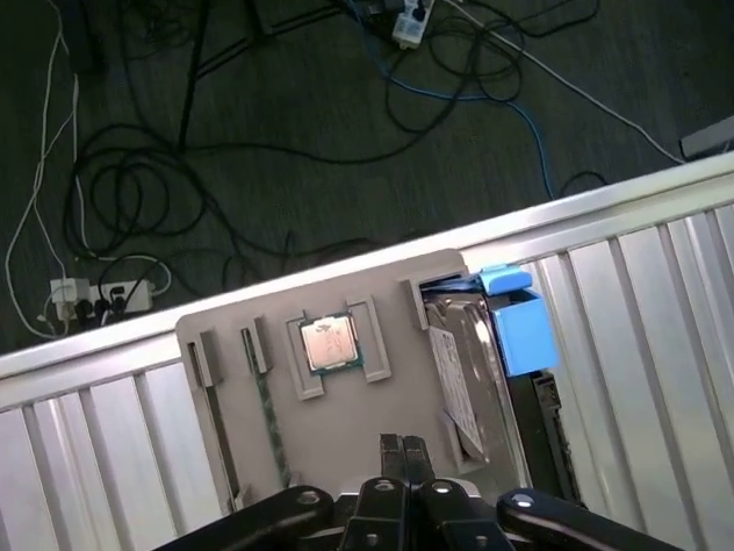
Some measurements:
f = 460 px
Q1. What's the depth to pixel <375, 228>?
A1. The depth of pixel <375, 228> is 114 cm.

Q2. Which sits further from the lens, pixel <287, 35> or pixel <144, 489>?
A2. Between pixel <144, 489> and pixel <287, 35>, the object deeper in the scene is pixel <287, 35>.

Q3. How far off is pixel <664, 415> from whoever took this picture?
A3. Pixel <664, 415> has a depth from the camera of 33 cm.

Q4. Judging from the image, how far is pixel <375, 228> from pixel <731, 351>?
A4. From pixel <375, 228> to pixel <731, 351> it is 86 cm.

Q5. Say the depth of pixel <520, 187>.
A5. Seen from the camera, pixel <520, 187> lies at a depth of 116 cm.

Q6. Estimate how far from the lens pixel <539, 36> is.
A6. Along the camera's viewing axis, pixel <539, 36> is 117 cm out.

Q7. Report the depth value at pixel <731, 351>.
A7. Pixel <731, 351> lies at roughly 33 cm from the camera.

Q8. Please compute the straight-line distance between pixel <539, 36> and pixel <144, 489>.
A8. Pixel <539, 36> and pixel <144, 489> sit about 129 cm from each other.

